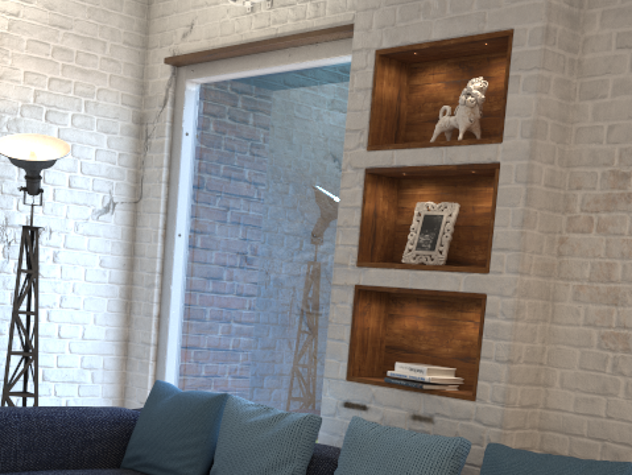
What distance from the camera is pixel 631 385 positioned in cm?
364

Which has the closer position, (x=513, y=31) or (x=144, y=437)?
(x=513, y=31)

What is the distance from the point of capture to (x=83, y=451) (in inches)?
187

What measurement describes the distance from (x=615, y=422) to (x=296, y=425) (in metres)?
1.13

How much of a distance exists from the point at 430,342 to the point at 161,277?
6.53 ft

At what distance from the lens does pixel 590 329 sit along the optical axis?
3798 mm

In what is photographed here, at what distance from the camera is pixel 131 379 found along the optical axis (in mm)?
6000

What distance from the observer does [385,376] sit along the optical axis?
453 cm

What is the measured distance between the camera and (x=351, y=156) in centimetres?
456

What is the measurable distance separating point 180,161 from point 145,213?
1.12 ft

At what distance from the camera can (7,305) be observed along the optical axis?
5.65 meters

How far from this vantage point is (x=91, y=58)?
234 inches

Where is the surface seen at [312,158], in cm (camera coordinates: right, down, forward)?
(-1, -33, 518)

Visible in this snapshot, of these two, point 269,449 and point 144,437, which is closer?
point 269,449

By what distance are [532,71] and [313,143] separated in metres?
1.48

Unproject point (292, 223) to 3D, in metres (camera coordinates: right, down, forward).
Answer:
(-0.10, -0.06, 5.25)

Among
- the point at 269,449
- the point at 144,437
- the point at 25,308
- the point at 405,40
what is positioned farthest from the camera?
the point at 25,308

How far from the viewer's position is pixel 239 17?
18.2 feet

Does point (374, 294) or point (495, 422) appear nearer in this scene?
point (495, 422)

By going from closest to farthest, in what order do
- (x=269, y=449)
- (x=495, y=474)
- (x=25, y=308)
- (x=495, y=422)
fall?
(x=495, y=474)
(x=495, y=422)
(x=269, y=449)
(x=25, y=308)

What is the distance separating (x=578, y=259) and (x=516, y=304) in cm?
26

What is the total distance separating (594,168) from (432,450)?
110 cm

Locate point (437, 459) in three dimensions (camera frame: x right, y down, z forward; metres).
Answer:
(0.38, 0.69, 3.52)
